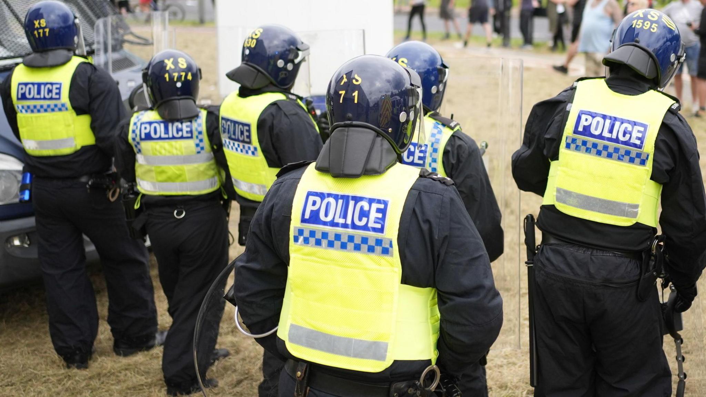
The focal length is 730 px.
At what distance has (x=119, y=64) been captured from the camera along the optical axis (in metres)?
6.50

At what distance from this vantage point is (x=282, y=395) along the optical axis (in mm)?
2514

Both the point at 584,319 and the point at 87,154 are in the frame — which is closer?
the point at 584,319

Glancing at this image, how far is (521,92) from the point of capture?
16.4 ft

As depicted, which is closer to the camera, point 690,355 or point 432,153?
point 432,153

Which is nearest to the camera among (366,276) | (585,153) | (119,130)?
(366,276)

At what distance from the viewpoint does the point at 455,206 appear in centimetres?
224

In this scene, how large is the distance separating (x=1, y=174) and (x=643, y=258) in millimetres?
4015

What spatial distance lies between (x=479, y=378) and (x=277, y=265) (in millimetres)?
1363

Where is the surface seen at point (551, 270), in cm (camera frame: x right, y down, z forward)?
(91, 33, 338)

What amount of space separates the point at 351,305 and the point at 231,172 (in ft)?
6.95

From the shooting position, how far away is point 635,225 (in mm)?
3199

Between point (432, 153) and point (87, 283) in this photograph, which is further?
point (87, 283)

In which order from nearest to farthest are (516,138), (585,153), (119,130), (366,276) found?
1. (366,276)
2. (585,153)
3. (119,130)
4. (516,138)

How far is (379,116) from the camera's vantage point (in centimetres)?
230

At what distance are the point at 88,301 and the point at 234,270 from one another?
9.10ft

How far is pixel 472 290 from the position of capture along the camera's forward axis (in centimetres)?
223

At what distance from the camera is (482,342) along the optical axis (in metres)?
2.31

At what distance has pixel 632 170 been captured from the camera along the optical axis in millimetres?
3146

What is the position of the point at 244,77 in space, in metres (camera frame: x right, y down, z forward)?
(-0.60, -0.67, 4.06)

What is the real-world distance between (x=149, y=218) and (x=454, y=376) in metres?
2.54

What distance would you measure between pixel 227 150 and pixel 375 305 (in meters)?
2.16

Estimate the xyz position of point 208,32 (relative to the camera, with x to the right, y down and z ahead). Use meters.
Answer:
(-3.07, -3.51, 15.48)
